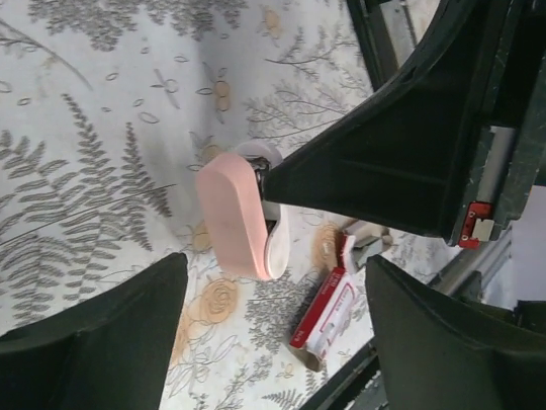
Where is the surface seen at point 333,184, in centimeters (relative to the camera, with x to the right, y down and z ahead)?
(2.7, -0.9, 17.7)

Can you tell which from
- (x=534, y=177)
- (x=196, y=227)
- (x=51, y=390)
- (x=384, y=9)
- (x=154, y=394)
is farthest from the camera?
(x=384, y=9)

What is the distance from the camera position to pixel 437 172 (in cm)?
15.6

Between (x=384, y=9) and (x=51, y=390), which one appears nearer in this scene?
(x=51, y=390)

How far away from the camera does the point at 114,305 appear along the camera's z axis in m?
0.09

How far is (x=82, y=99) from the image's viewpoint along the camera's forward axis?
6.52 inches

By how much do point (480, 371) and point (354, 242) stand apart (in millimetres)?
257

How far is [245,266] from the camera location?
17.8 centimetres

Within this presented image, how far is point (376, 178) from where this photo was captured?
169 millimetres

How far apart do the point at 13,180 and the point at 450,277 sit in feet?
1.63

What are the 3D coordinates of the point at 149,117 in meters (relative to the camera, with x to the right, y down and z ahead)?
(-0.059, -0.041, 0.188)

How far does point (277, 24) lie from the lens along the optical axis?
0.802ft

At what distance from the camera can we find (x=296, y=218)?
27.2 cm

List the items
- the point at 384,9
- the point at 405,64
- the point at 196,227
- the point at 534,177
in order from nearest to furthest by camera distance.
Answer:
the point at 534,177, the point at 405,64, the point at 196,227, the point at 384,9

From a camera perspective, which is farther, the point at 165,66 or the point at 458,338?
the point at 165,66

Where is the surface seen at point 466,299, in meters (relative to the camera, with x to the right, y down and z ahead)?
(0.257, 0.125, 0.511)

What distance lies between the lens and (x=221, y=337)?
23.0 cm

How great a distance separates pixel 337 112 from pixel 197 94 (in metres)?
0.13

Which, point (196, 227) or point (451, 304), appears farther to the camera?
point (196, 227)

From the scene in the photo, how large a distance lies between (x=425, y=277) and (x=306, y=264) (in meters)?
0.23

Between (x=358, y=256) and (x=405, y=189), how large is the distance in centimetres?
16.1

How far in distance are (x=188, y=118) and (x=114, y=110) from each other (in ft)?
0.13

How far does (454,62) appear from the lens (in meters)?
0.14
